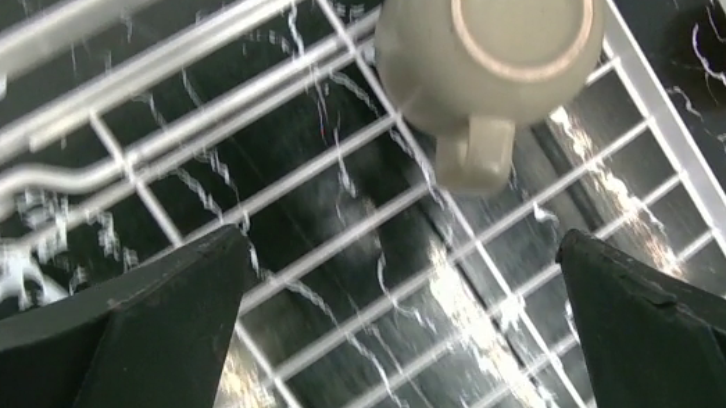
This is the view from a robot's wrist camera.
### To back away from the grey cup, should the gripper move toward the left or right side of the image?
Left.

### Which vertical rule-of-thirds line is the grey cup nearer to: left or right?
Right.

